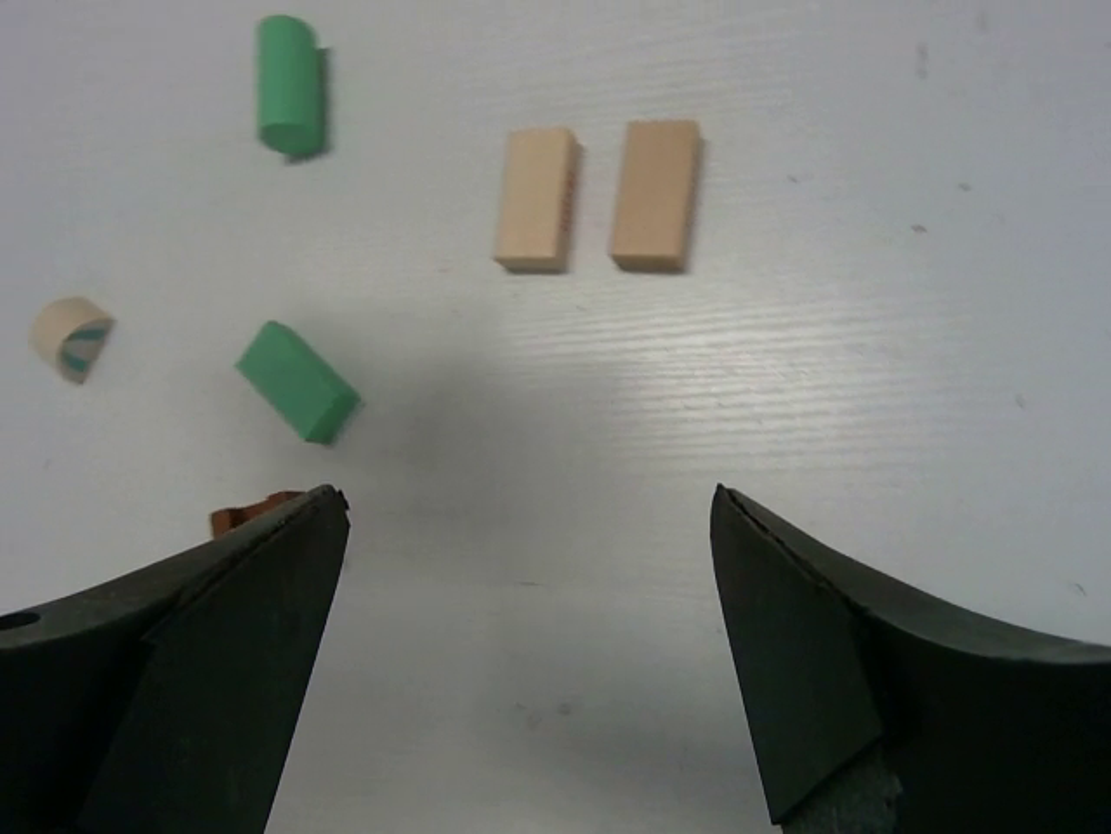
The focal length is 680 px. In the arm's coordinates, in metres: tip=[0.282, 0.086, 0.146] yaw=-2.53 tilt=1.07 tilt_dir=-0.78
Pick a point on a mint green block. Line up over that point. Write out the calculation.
Mint green block: at (299, 383)
Spot straight below the gripper: (646, 516)
Error right in the picture ~ -0.162 m
Error up in the picture ~ 0.062 m
Picture right, in the arm's axes = (cos(yaw), sin(yaw)) = (cos(-2.53), sin(-2.53)) = (-0.819, -0.574)
Picture up, in the arm's axes = (-sin(yaw), cos(yaw)) = (0.574, -0.819)
Move = error right * picture right + error up * picture up = -0.162 * (-0.819, -0.574) + 0.062 * (0.574, -0.819) = (0.168, 0.042) m
Target = tip + move = (0.282, 0.086) + (0.168, 0.042) = (0.450, 0.128) m
Distance to move = sqrt(0.168**2 + 0.042**2) = 0.173 m
Lined up before the move (within 0.02 m)? 0.173 >= 0.02, so no
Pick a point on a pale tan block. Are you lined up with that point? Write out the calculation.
Pale tan block: at (72, 329)
Spot straight below the gripper: (646, 516)
Error right in the picture ~ -0.310 m
Error up in the picture ~ 0.101 m
Picture right, in the arm's axes = (cos(yaw), sin(yaw)) = (cos(-2.53), sin(-2.53)) = (-0.819, -0.574)
Picture up, in the arm's axes = (-sin(yaw), cos(yaw)) = (0.574, -0.819)
Move = error right * picture right + error up * picture up = -0.310 * (-0.819, -0.574) + 0.101 * (0.574, -0.819) = (0.312, 0.095) m
Target = tip + move = (0.282, 0.086) + (0.312, 0.095) = (0.594, 0.181) m
Distance to move = sqrt(0.312**2 + 0.095**2) = 0.326 m
Lined up (within 0.02 m)? 0.326 >= 0.02, so no
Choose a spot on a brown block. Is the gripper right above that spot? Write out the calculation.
Brown block: at (653, 209)
Spot straight below the gripper: (646, 516)
Error right in the picture ~ 0.008 m
Error up in the picture ~ 0.124 m
Picture right, in the arm's axes = (cos(yaw), sin(yaw)) = (cos(-2.53), sin(-2.53)) = (-0.819, -0.574)
Picture up, in the arm's axes = (-sin(yaw), cos(yaw)) = (0.574, -0.819)
Move = error right * picture right + error up * picture up = 0.008 * (-0.819, -0.574) + 0.124 * (0.574, -0.819) = (0.065, -0.106) m
Target = tip + move = (0.282, 0.086) + (0.065, -0.106) = (0.347, -0.020) m
Distance to move = sqrt(0.065**2 + (-0.106)**2) = 0.124 m
Lined up (within 0.02 m)? 0.124 >= 0.02, so no
